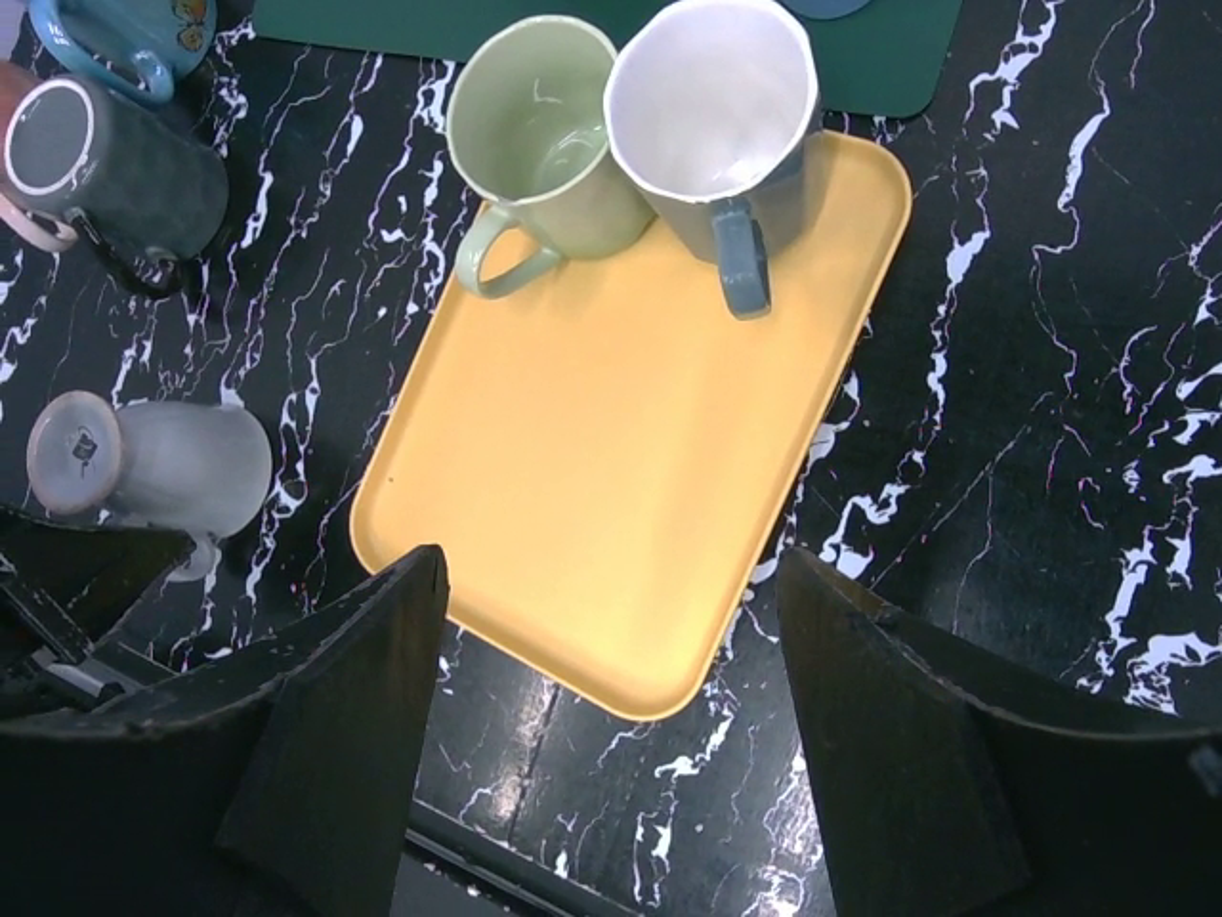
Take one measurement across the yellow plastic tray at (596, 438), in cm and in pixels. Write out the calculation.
Real size ≈ 21.9 cm
Edges: (446, 292), (804, 456)
Apparent size = √((804 - 446)² + (456 - 292)²) = 394 px
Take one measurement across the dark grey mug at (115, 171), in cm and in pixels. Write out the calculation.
Real size ≈ 8.3 cm
Edges: (77, 230), (153, 115)
Apparent size = √((153 - 77)² + (230 - 115)²) = 138 px
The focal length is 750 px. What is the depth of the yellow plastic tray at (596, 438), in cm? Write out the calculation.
Depth = focal length · real size / apparent size = 750 · 21.9 / 394 = 41.7 cm
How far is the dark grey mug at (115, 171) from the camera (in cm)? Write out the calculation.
Depth = focal length · real size / apparent size = 750 · 8.3 / 138 = 45.1 cm
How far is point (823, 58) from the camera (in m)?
0.38
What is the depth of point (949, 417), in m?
0.35
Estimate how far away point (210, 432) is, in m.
0.43
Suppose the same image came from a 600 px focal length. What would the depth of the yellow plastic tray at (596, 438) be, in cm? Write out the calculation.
Depth = focal length · real size / apparent size = 600 · 21.9 / 394 = 33.4 cm
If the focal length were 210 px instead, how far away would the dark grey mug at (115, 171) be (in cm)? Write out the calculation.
Depth = focal length · real size / apparent size = 210 · 8.3 / 138 = 12.6 cm
